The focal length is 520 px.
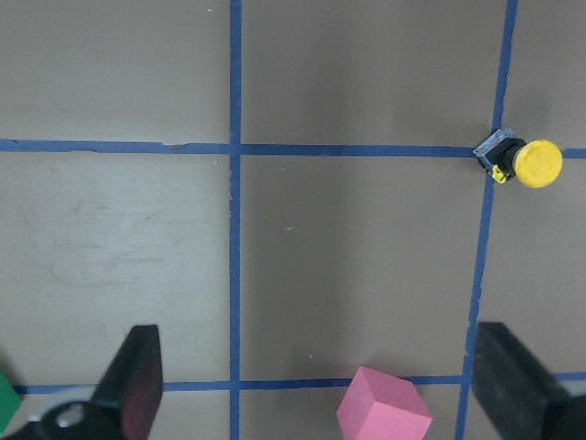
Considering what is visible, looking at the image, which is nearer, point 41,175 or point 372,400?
point 41,175

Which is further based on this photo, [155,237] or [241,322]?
[241,322]

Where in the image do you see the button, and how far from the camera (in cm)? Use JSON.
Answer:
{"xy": [522, 159], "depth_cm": 41.7}

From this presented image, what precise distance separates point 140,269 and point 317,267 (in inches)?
6.60

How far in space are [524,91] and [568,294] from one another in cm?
21.4

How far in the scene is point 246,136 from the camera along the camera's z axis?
0.46 metres

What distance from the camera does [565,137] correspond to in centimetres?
49.5

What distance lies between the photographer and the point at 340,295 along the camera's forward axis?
0.52 metres

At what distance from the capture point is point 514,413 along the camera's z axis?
0.12 meters

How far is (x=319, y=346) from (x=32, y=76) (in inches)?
14.27

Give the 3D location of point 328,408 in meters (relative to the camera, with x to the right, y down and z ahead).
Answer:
(0.037, 0.195, 0.547)

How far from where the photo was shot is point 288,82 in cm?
45.5

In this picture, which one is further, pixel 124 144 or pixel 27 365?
pixel 27 365

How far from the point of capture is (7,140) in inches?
17.45

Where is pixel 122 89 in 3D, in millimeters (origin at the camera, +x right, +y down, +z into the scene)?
(-147, -112, 442)

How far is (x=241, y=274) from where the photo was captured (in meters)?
0.50

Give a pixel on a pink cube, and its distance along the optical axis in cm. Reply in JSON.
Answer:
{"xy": [385, 430], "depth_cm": 48.6}

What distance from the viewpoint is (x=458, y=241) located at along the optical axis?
1.681 ft

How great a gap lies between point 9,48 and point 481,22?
404mm
